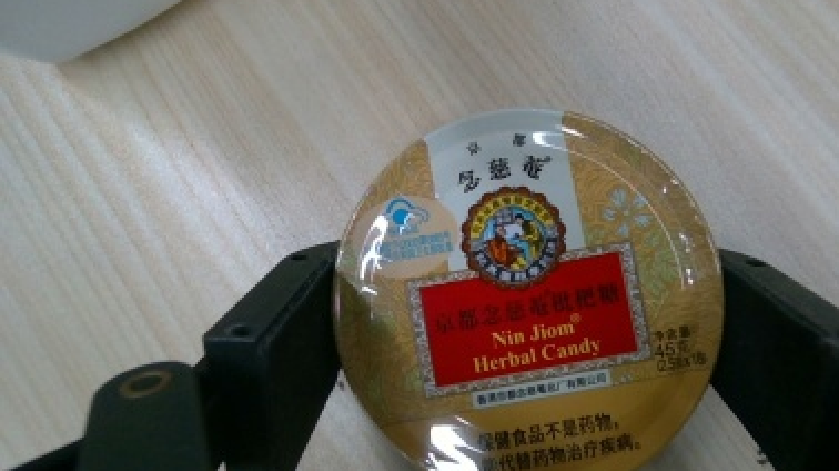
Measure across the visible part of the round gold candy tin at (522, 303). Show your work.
Actual span ≈ 6.0 cm
Opposite edges: (336, 303), (722, 303)
Apparent span = 722 − 336 = 386 px
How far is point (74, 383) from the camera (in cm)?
11.2
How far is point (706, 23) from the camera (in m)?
0.11
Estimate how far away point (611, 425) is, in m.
0.09
